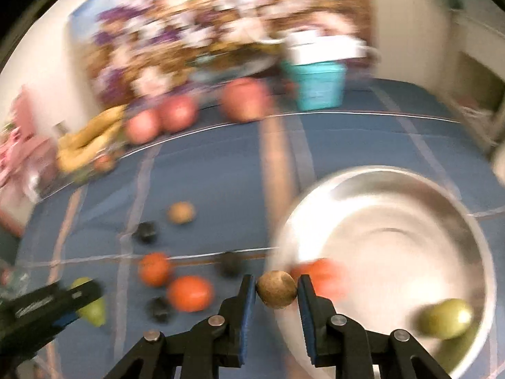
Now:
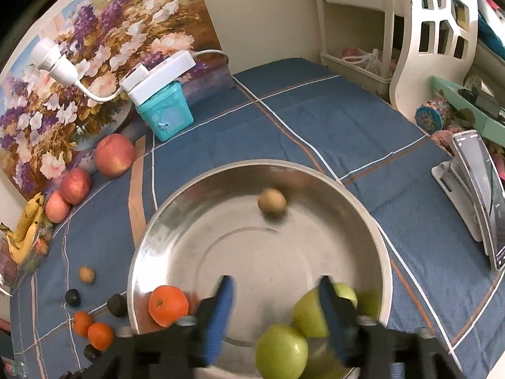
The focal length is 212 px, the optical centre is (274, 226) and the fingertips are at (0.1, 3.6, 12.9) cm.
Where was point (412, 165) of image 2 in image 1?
[501, 225]
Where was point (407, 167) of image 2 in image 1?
[498, 226]
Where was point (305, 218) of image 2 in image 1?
[440, 240]
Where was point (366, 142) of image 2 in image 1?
[480, 193]
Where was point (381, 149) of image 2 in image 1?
[487, 203]
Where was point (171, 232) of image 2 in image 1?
[331, 207]
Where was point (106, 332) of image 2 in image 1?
[206, 292]
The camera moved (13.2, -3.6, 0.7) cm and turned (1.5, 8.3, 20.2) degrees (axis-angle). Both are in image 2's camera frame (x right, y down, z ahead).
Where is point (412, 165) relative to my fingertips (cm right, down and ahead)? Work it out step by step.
Same point in image 1: (501, 225)
Lens distortion: too large to triangulate
Depth ≈ 22.6 cm
Right of the camera ≈ 18.0 cm
Down from the camera ≈ -8.0 cm
From the fingertips = (right, down, depth) - fingertips = (18.0, -8.0, 22.6) - (0.1, 3.6, 12.9) = (17.9, -11.6, 9.7) cm
Between the fingers? no
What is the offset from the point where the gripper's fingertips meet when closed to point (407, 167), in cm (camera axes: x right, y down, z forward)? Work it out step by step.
Same point in image 1: (498, 226)
Lens distortion: too large to triangulate
Depth ≈ 22.6 cm
Right of the camera ≈ 17.2 cm
Down from the camera ≈ -7.6 cm
From the fingertips = (right, down, depth) - fingertips = (17.2, -7.6, 22.6) - (0.1, 3.6, 12.9) = (17.1, -11.2, 9.7) cm
Between the fingers? no
